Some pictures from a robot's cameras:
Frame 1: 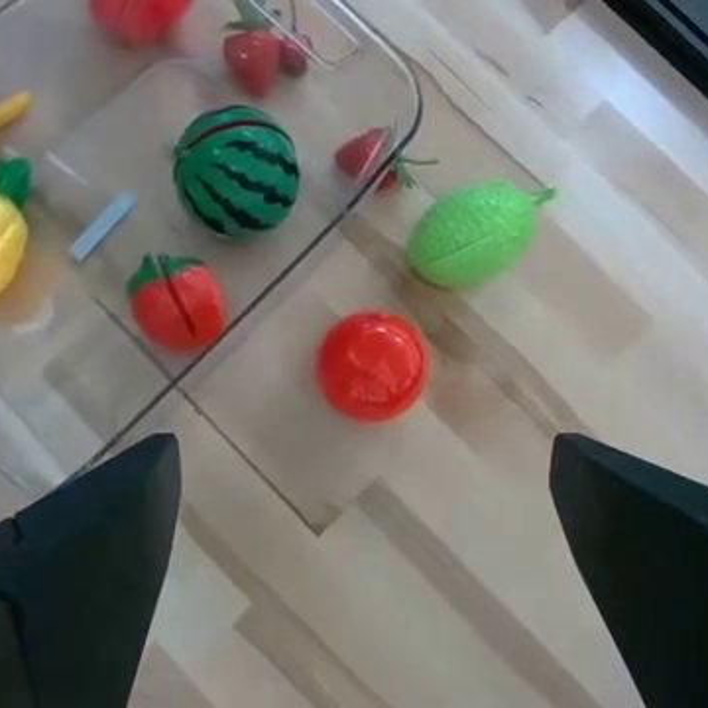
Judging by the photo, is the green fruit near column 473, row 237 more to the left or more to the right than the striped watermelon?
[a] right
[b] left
[a]
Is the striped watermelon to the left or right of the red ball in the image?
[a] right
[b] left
[b]
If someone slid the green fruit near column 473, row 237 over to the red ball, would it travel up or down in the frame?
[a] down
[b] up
[a]
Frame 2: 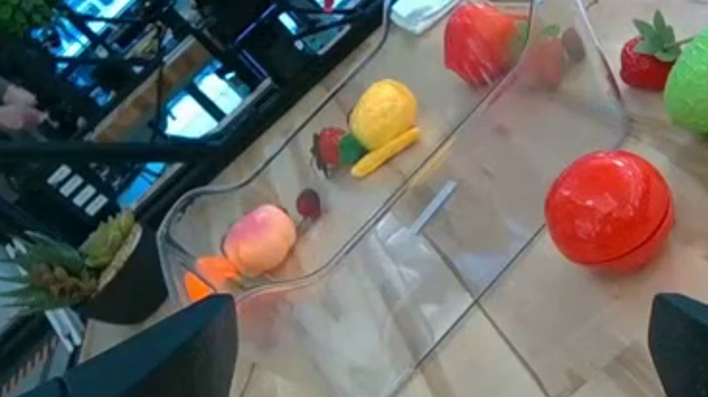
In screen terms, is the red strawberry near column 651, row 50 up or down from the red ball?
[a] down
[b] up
[b]
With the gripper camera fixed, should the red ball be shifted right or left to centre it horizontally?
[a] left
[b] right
[a]
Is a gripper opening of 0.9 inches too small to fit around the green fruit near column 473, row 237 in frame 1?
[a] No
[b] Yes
[b]
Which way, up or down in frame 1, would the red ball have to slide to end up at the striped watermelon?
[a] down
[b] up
[b]
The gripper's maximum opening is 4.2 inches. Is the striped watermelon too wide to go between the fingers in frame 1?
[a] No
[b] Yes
[a]
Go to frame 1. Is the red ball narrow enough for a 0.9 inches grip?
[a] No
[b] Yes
[a]
